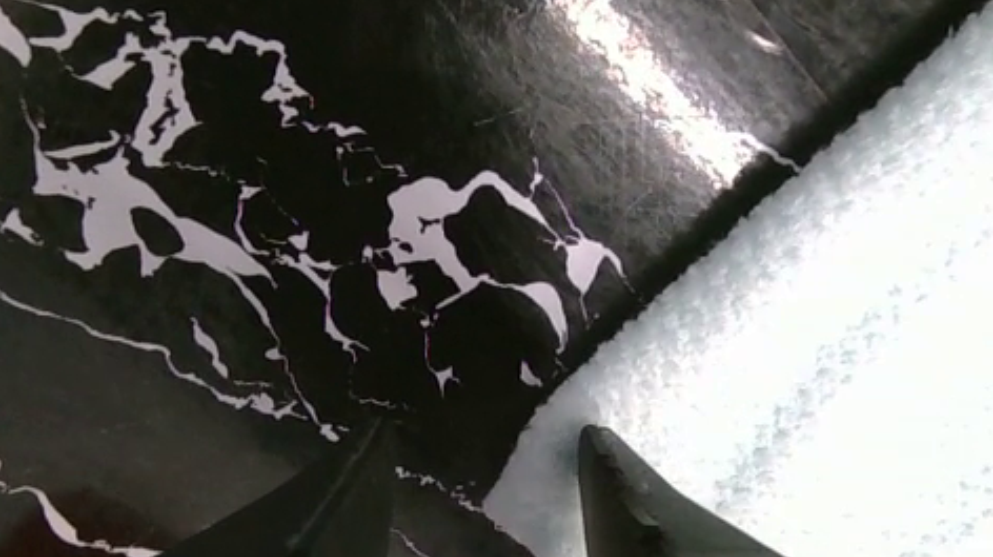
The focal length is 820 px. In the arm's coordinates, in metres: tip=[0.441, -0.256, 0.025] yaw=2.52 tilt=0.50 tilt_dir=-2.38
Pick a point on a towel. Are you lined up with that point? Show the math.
Towel: pixel (907, 379)
Spot straight below the gripper: (481, 418)
Error right in the image ≈ 0.082 m
Error up in the image ≈ 0.009 m
Image right, in the arm's axes = (cos(yaw), sin(yaw)) = (cos(2.52), sin(2.52)) = (-0.813, 0.582)
Image up, in the arm's axes = (-sin(yaw), cos(yaw)) = (-0.582, -0.813)
Move = error right × image right + error up × image up = 0.082 × (-0.813, 0.582) + 0.009 × (-0.582, -0.813) = (-0.072, 0.040) m
Goal = tip + move = (0.441, -0.256) + (-0.072, 0.040) = (0.369, -0.216) m
Distance to move = √((-0.072)² + 0.040²) = 0.082 m
Lined up (within 0.02 m)? 0.082 ≥ 0.02, so no
